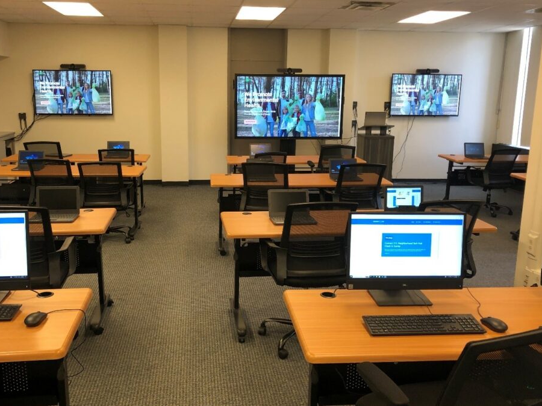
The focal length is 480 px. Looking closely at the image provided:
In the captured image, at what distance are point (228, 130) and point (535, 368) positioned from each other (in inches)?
301

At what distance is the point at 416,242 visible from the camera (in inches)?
89.6

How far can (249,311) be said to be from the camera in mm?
3817

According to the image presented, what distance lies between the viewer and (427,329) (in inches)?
80.0

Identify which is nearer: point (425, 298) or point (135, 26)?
point (425, 298)

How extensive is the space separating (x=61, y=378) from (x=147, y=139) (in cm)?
702

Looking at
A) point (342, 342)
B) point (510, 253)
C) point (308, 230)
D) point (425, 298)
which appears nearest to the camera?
point (342, 342)

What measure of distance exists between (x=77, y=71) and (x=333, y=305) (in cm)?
737

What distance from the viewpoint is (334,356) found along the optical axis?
1827 millimetres

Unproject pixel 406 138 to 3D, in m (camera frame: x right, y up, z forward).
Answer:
(2.54, 1.21, 9.16)

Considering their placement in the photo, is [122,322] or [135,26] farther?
[135,26]

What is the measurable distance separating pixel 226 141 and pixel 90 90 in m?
2.51

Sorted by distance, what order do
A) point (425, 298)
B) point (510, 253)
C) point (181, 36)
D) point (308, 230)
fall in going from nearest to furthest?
point (425, 298)
point (308, 230)
point (510, 253)
point (181, 36)

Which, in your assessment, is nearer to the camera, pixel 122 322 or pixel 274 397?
pixel 274 397

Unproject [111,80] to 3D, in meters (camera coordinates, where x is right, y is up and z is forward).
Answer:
(-2.77, 2.13, 8.28)

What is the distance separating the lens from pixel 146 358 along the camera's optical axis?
3098 mm

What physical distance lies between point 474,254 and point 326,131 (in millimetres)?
3731

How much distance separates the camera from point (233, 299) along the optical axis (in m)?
3.90

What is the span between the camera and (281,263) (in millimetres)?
3138

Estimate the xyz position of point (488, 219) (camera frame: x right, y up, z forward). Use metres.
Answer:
(3.03, -0.23, 6.87)

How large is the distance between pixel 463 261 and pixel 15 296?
215 cm

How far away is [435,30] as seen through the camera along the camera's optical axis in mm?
8722

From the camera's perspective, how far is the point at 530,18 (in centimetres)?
731
